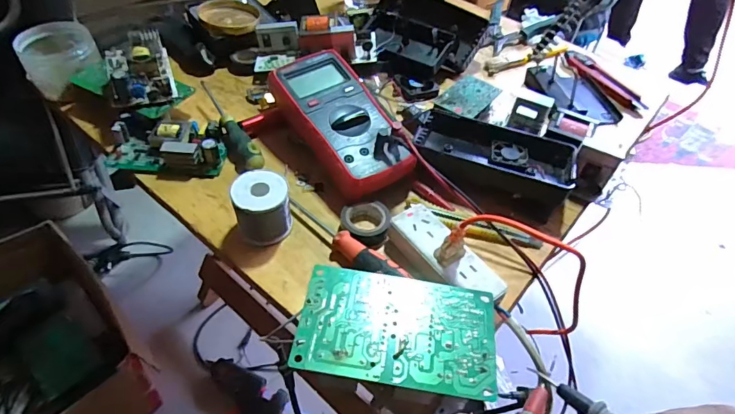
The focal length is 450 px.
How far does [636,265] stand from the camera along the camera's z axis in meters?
1.167

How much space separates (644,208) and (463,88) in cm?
96.1

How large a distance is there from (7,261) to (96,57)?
0.554 meters

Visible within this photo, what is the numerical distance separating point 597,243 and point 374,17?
0.911 metres

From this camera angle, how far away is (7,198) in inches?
46.03

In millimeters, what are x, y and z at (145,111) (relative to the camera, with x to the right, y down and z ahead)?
(-244, -105, 498)

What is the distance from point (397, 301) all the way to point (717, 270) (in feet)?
3.763

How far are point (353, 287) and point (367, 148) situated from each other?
161mm

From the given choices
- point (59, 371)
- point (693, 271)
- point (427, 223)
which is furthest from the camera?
point (693, 271)

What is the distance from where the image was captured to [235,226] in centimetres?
44.3

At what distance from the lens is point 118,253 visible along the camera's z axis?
1.048 meters

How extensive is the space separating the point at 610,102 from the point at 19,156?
53.33 inches

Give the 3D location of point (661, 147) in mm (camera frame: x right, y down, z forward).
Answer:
(918, -185, 1411)

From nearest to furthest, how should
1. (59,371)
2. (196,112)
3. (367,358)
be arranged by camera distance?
(367,358) → (196,112) → (59,371)

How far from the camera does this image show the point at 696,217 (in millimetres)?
1252

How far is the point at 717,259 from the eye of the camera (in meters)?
1.157

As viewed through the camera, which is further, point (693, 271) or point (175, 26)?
point (693, 271)

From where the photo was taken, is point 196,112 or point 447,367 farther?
point 196,112

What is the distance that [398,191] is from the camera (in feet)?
1.629

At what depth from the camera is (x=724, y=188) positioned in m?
1.339

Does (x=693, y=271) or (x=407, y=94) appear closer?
(x=407, y=94)

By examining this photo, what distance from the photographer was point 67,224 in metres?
1.048

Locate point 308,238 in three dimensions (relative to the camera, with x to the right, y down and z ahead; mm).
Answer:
(-57, 31, 443)
